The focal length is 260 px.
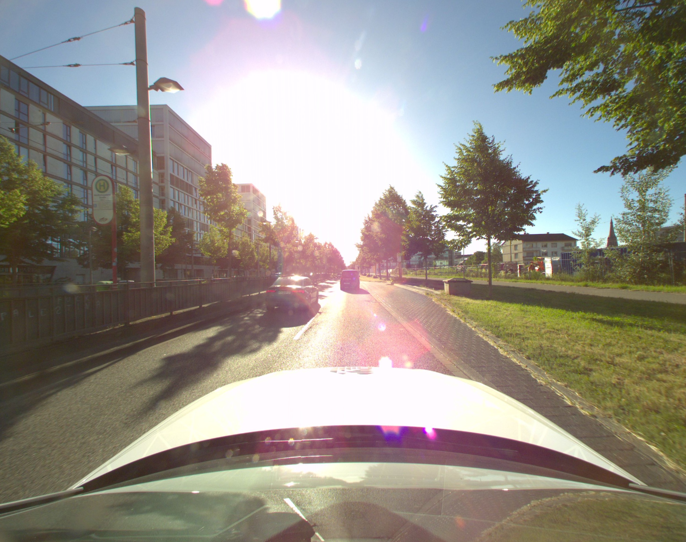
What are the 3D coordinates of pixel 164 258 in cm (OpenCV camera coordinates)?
(-2950, -176, 4129)

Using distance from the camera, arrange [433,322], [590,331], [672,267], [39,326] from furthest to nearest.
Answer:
[672,267]
[433,322]
[590,331]
[39,326]

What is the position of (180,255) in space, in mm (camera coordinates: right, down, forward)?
(-26373, -2141, 40518)

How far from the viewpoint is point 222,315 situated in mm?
8719

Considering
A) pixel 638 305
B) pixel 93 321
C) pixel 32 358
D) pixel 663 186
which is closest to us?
pixel 32 358

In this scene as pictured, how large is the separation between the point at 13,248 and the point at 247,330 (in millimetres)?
28431

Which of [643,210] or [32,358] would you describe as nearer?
[32,358]

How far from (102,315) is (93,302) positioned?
0.33 metres

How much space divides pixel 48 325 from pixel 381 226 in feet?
90.9

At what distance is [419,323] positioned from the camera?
24.3ft

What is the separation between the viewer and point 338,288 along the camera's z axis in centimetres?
2420

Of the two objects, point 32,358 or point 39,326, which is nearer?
point 32,358

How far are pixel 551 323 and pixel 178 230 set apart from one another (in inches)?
1882

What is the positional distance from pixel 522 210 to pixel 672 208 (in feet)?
47.0

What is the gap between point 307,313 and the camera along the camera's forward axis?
9.86 meters

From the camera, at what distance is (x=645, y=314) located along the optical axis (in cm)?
741

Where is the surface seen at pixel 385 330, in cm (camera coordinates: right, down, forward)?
(98, 157, 669)

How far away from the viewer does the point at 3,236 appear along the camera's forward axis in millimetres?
20264

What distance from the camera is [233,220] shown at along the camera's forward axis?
11482 mm

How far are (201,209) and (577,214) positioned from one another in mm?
24997

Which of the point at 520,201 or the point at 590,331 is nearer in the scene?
the point at 590,331

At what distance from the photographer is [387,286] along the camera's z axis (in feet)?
80.9

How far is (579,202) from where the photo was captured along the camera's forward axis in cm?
1917
